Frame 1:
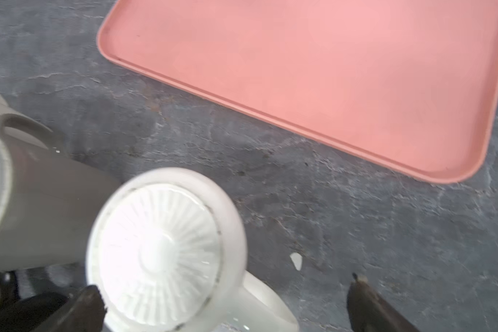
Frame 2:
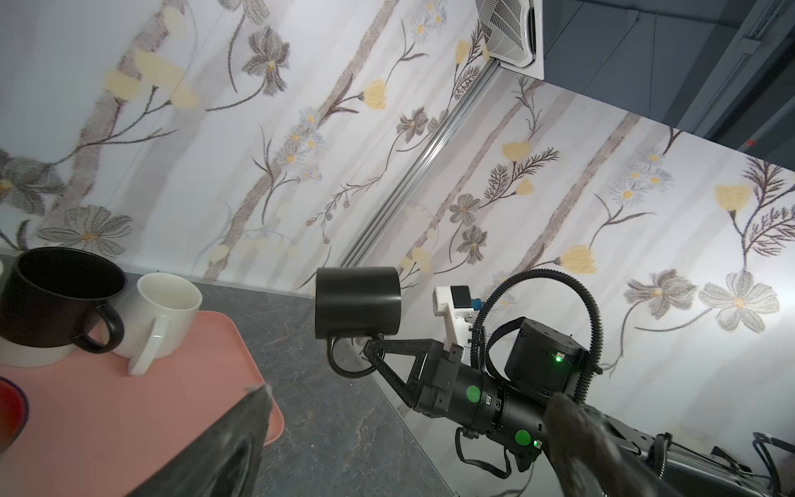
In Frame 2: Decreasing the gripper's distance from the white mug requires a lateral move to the left.
